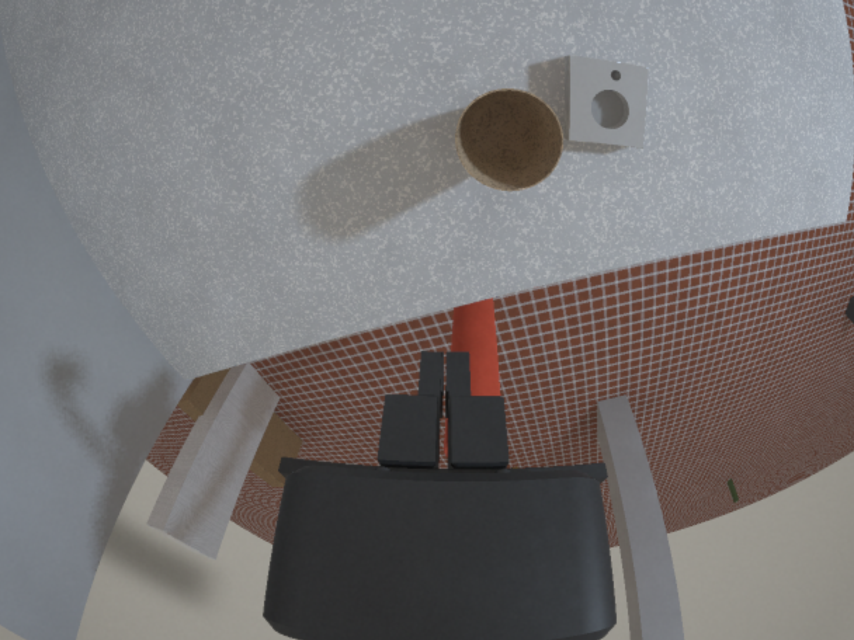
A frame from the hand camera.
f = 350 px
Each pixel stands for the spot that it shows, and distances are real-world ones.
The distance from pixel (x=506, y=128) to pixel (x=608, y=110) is 3 inches.
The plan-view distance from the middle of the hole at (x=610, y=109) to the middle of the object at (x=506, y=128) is 3 inches.
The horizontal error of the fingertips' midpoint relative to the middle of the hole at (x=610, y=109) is 6 inches.
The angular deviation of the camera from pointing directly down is 38 deg.
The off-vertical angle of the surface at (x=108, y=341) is 0 deg.
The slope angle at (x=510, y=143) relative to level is 0 deg.
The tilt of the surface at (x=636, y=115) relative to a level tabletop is 1 deg.
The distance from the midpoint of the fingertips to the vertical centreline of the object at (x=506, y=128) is 3 inches.
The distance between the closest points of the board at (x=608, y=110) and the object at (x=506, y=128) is 1 inch.
